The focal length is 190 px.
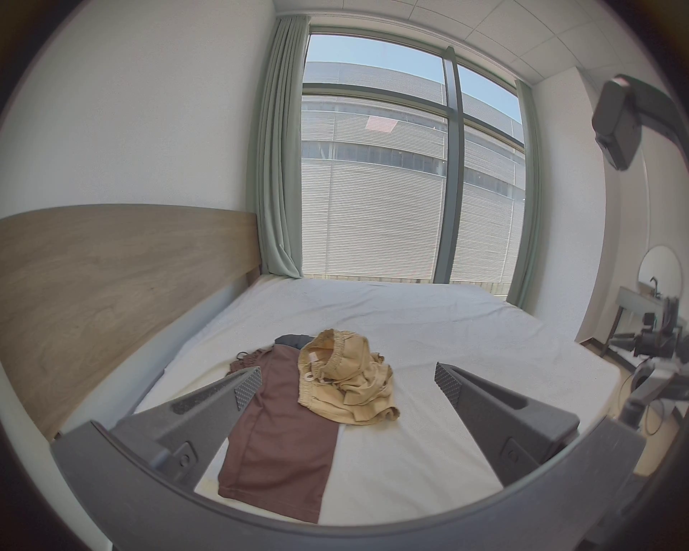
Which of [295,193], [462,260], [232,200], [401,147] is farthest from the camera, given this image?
[462,260]

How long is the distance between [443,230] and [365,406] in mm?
1661

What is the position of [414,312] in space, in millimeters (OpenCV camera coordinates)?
(381, 197, 965)

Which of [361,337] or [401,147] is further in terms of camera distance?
[401,147]

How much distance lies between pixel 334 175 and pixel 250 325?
4.155 ft

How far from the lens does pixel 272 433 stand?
0.928ft

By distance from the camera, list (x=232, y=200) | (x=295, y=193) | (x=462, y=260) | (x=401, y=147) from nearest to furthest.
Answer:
(x=232, y=200) → (x=295, y=193) → (x=401, y=147) → (x=462, y=260)

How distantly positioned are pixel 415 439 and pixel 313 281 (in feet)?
3.824

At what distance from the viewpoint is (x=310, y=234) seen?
147.7 centimetres

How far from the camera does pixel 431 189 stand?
59.43 inches

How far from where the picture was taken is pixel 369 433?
0.341m

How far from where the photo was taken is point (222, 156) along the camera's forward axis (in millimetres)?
794

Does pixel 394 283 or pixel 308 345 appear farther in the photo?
pixel 394 283

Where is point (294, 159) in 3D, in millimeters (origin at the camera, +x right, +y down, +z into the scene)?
(-349, -826, 1167)

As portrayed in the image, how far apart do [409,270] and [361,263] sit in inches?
18.54

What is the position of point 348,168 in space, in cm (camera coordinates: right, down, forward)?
(3.7, -88.2, 138.8)

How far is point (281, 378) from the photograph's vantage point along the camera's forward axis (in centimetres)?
41.0

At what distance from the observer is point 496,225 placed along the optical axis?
1.546 m

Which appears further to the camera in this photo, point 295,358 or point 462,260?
point 462,260

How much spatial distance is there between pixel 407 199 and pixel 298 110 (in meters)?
1.136

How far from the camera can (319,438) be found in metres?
0.301

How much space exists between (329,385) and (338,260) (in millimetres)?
1194

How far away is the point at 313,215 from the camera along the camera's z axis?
1.446 metres
